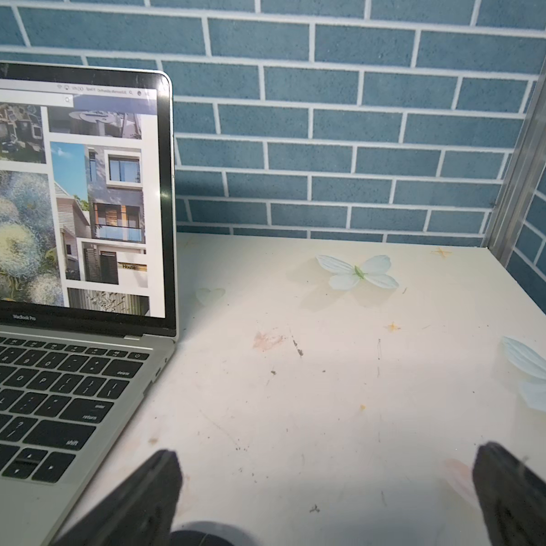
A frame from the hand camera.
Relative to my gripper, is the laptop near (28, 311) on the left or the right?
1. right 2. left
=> 2
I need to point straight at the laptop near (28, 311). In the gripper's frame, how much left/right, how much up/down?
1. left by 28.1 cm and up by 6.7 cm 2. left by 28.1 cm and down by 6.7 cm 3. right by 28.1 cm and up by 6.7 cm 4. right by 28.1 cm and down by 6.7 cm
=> 2
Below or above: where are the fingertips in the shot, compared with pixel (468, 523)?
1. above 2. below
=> 1
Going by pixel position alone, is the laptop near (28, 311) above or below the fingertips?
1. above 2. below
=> 1
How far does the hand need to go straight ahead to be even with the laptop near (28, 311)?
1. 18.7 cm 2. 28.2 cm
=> 1
